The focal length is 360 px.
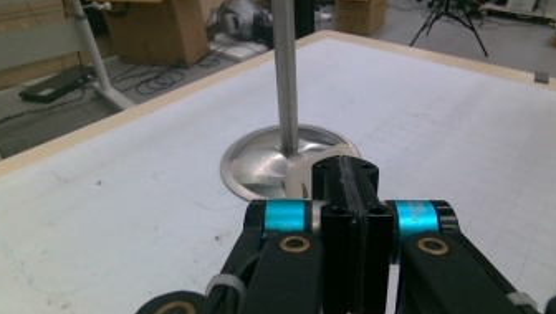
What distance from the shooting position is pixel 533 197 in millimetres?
317

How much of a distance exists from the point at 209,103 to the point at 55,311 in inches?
12.54

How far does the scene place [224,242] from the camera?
29.9cm

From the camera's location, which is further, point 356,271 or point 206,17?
point 206,17

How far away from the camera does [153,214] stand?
0.334 meters

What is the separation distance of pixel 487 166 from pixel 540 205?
0.217 ft

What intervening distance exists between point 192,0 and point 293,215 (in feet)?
8.098

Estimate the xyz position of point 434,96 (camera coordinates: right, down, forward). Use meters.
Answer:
(0.222, -0.085, 0.495)

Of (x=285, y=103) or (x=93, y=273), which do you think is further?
(x=285, y=103)

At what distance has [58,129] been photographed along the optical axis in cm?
178.9

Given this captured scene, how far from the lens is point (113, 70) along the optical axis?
7.861 ft

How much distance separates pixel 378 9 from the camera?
2.834 meters

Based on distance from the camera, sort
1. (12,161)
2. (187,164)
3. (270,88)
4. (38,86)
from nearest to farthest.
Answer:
(187,164) < (12,161) < (270,88) < (38,86)

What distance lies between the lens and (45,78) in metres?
2.281

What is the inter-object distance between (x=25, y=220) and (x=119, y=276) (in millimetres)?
126

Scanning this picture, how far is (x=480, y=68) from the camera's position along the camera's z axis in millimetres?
611

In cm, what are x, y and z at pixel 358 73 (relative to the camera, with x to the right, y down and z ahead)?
(12.9, -13.3, 57.2)

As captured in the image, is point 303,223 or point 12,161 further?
point 12,161

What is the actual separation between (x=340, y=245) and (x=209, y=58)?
2549 mm

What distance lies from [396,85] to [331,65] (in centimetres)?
12.4

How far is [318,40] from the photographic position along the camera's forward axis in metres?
0.717

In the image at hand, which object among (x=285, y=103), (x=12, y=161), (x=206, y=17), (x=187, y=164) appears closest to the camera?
(x=285, y=103)

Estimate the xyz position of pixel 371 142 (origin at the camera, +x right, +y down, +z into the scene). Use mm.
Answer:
(108, -16, 407)
